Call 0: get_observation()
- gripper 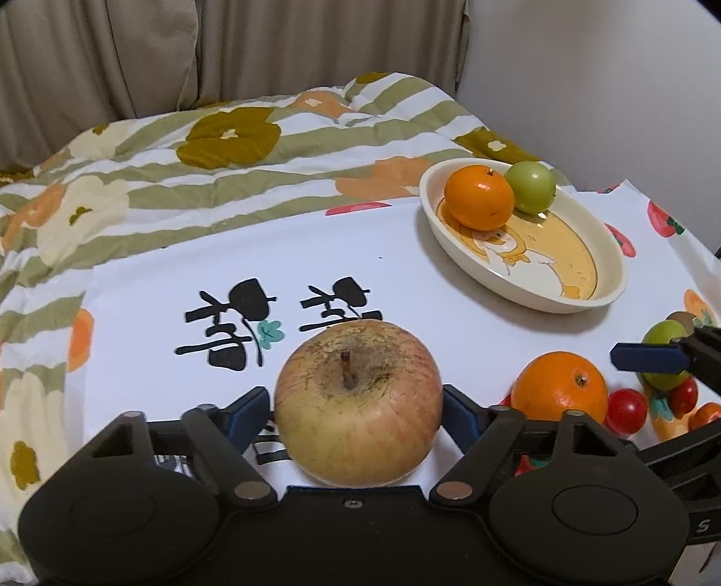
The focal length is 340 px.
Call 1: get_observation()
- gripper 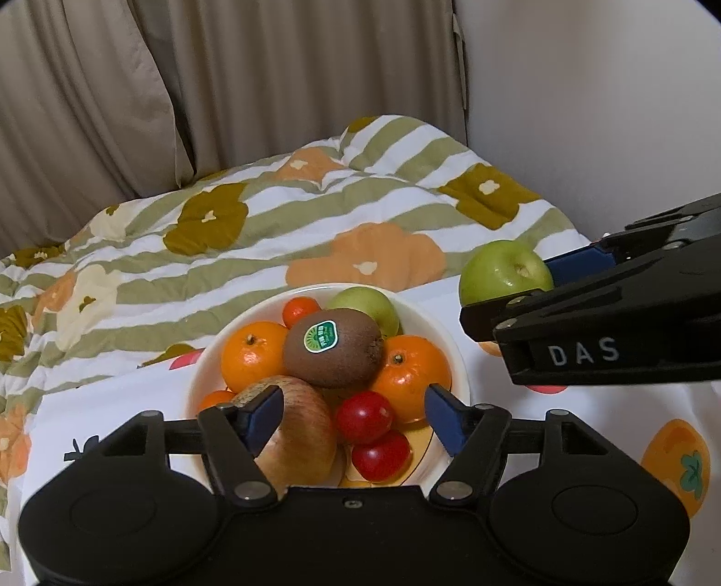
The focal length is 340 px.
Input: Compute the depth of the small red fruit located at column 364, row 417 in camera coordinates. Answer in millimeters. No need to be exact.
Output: Close to 175 millimetres.
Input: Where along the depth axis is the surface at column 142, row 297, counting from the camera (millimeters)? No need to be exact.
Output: The surface at column 142, row 297 sits about 648 millimetres away.
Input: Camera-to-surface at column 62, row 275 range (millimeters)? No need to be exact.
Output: Its depth is about 786 millimetres.
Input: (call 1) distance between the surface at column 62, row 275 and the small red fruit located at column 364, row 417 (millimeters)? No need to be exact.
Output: Estimated: 1142 millimetres.
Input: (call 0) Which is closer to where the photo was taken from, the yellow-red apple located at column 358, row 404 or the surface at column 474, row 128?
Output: The closer one is the yellow-red apple located at column 358, row 404.
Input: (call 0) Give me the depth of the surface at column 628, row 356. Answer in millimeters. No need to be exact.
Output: About 162 millimetres.
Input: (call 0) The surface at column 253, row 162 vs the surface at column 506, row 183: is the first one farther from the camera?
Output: Yes.
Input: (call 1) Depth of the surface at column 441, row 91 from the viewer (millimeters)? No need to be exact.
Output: Roughly 1128 millimetres.
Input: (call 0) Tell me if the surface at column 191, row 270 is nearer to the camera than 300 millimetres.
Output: Yes.
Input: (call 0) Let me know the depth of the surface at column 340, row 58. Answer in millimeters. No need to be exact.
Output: Estimated at 1062 millimetres.
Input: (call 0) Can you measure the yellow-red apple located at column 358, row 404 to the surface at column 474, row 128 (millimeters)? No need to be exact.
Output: Straight line: 998 millimetres.
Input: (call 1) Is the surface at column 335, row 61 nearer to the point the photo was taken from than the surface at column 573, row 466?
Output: No.
